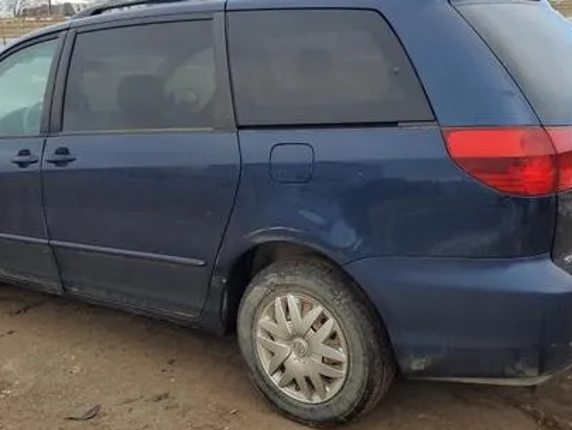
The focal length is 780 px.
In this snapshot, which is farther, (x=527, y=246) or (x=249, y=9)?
(x=249, y=9)

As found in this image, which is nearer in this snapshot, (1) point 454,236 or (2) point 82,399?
(1) point 454,236

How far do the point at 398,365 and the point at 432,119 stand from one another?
3.13ft

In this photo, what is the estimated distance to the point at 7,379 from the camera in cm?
386

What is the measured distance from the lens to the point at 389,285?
2.92 metres

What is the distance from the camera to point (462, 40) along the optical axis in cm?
287

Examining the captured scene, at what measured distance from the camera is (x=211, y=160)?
3333mm

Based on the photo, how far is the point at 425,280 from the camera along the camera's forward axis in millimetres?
2856

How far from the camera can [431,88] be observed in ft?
9.37

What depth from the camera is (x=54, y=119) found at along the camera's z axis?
4.01 metres

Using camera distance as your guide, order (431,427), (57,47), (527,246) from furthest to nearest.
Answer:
(57,47), (431,427), (527,246)

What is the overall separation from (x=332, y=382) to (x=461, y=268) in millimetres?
747

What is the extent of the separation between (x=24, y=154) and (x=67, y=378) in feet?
3.94

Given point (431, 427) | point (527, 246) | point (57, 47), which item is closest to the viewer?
point (527, 246)

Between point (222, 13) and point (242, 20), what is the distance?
4.9 inches

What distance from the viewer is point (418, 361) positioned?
9.75ft

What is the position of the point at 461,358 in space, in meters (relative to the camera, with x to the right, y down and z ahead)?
(0.65, 0.53, 2.90)

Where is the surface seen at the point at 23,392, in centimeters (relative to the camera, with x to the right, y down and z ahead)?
(-126, 85, 372)

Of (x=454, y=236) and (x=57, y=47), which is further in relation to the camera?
(x=57, y=47)

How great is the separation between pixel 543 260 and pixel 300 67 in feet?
3.97

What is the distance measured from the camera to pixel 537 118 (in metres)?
2.78

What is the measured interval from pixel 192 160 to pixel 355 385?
118 centimetres

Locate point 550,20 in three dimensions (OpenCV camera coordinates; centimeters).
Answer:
(114, -84, 338)
